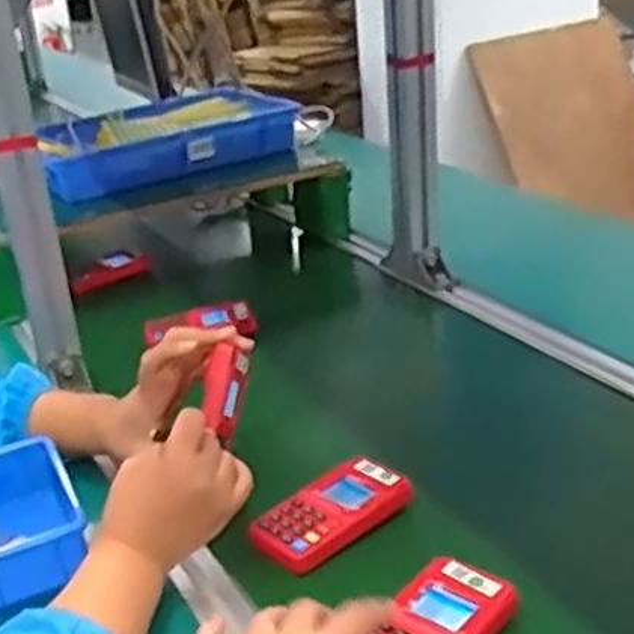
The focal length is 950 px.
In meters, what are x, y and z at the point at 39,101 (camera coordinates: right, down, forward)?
(-0.731, -0.568, 2.475)

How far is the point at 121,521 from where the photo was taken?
61.6 cm

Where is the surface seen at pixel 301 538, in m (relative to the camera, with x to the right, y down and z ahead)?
(-0.011, 0.161, 0.684)

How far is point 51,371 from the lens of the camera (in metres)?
0.937

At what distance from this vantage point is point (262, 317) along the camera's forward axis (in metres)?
1.192

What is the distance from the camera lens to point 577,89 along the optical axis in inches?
100.82

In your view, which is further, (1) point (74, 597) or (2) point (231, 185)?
(2) point (231, 185)

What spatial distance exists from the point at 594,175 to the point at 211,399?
6.809 feet

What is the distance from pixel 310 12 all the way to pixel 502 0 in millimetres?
700

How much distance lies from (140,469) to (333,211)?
0.682 meters

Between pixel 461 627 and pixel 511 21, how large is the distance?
2.018m

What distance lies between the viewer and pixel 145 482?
0.627m

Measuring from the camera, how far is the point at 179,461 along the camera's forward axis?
63.1cm

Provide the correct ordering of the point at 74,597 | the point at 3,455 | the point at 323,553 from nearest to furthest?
the point at 74,597 < the point at 323,553 < the point at 3,455

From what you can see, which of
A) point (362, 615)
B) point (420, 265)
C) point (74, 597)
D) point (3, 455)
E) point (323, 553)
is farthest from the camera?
point (420, 265)

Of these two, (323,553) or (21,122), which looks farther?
(21,122)

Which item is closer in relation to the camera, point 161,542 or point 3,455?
point 161,542

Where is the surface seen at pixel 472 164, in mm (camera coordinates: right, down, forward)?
(384, -378, 2423)

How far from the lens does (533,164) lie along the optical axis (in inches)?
102.10

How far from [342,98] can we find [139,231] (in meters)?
1.324

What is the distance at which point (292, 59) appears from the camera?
2677 millimetres

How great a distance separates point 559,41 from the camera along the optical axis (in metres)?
2.525

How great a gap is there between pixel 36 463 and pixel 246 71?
7.082ft
